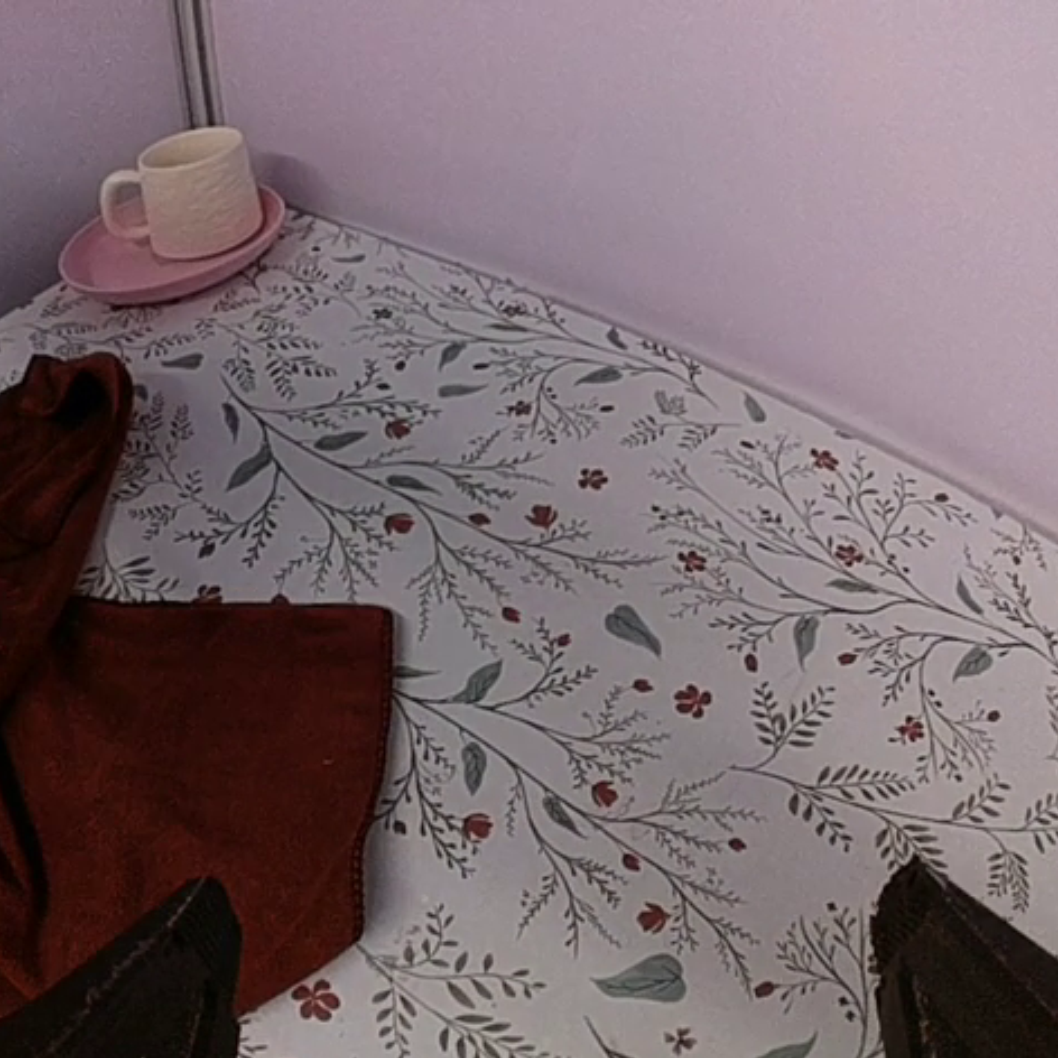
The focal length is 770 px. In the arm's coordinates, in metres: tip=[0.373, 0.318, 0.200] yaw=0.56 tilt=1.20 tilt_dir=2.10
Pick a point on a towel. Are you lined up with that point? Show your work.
Towel: at (97, 740)
Where the gripper would land if lowered vertically: (527, 1044)
Offset right in the picture ≈ -0.189 m
Offset up in the picture ≈ 0.108 m
Picture right, in the arm's axes = (cos(yaw), sin(yaw)) = (cos(0.56), sin(0.56)) = (0.847, 0.531)
Picture up, in the arm's axes = (-sin(yaw), cos(yaw)) = (-0.531, 0.847)
Move = offset right × picture right + offset up × picture up = -0.189 × (0.847, 0.531) + 0.108 × (-0.531, 0.847) = (-0.217, -0.009) m
Target = tip + move = (0.373, 0.318) + (-0.217, -0.009) = (0.156, 0.309) m
Length of the move = √((-0.217)² + (-0.009)²) = 0.217 m
Lined up (within 0.02 m)? 0.217 ≥ 0.02, so no
